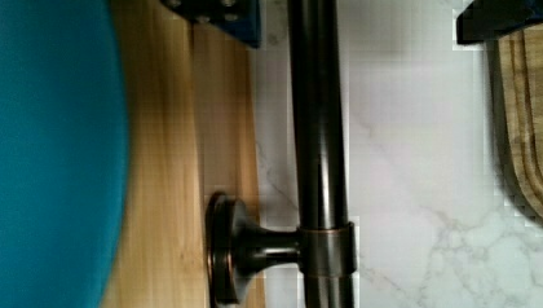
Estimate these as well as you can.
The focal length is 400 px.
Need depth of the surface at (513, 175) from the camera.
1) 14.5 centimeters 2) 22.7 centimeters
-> 2
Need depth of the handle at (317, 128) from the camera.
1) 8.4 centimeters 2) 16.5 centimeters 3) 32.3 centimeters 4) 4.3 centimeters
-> 2
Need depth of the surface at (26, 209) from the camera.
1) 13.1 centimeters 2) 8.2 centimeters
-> 1
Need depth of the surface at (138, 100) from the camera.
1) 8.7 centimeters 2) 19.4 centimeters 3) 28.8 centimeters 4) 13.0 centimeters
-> 4
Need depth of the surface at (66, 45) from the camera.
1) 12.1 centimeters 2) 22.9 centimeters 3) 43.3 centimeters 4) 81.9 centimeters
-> 1
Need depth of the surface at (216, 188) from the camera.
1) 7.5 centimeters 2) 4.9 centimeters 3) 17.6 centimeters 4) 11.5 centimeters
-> 3
